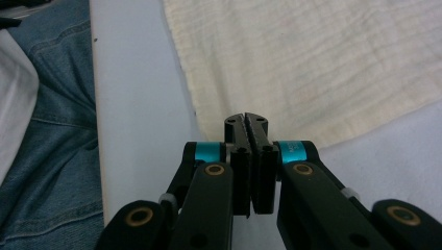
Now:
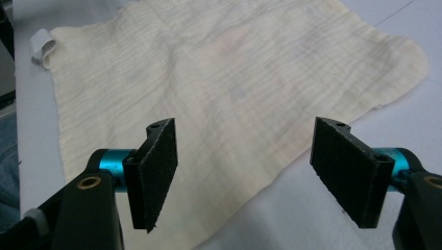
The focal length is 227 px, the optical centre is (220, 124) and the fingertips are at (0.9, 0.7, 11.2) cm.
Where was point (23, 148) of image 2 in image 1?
[99, 24]
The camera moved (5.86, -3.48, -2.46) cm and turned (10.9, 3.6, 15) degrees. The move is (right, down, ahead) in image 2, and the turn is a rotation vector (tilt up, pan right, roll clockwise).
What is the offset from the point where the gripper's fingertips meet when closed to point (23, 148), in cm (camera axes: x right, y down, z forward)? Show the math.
Match in image 1: (99, 24)
Lens distortion: small
Corrected for the turn = (99, 24) rotated by (-10.9, -3.6, -15) degrees = (71, 104)
Shift in x = 71 - 23 = 48 px
Pixels from centre = 71 - 220 = -149 px
Depth = (focal length * move right - pixels from centre * move ahead) / shift = (227 * 5.86 - (-149) * (-2.46)) / 48 = (1330.22 - 366.54) / 48 = 963.68 / 48 = 20.1 cm
Right of the camera ≈ -17.6 cm
Down from the camera ≈ 2.1 cm
From the fingertips = (right, down, depth) - fingertips = (-17.6, 2.1, 20.1) - (0.9, 0.7, 11.2) = (-18.5, 1.4, 8.9) cm
Between the fingers? no
